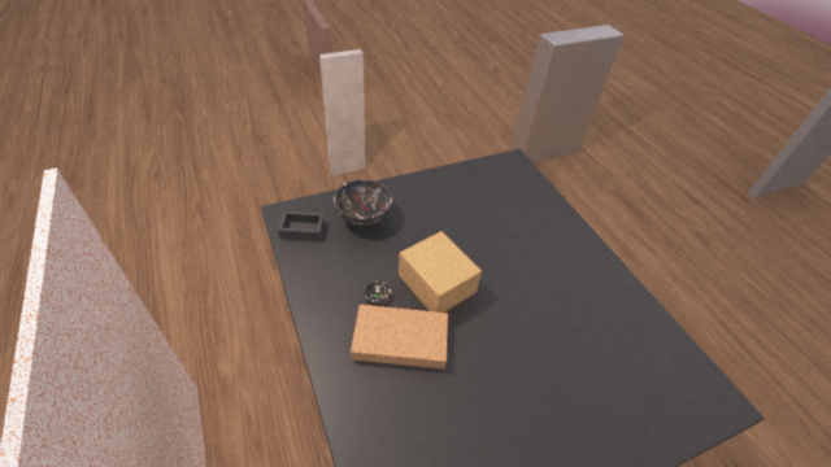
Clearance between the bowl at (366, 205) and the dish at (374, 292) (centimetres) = 13.9cm
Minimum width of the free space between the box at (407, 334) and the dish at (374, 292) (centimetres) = 1.8cm
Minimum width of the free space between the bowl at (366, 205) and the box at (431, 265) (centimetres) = 12.0cm
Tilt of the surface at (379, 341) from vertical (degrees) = 90 degrees
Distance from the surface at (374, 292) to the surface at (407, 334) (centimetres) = 13.1cm
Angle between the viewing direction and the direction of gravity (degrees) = 43 degrees
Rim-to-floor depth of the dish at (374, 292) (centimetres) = 0.9cm
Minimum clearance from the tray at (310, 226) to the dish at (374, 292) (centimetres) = 16.6cm
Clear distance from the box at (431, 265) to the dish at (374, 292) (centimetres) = 3.8cm
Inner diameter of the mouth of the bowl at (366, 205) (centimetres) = 12.3cm
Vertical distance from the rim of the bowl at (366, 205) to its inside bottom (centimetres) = 6.0cm
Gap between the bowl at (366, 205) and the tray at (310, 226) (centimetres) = 3.3cm
